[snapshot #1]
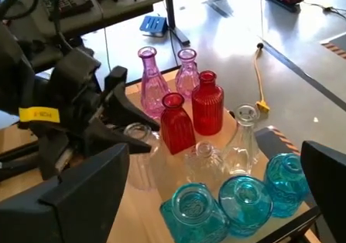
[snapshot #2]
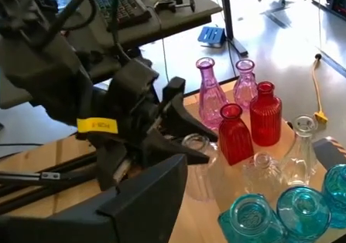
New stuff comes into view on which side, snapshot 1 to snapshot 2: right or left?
left
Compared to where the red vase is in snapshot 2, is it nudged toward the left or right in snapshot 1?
left
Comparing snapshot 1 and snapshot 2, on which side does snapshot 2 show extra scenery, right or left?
left
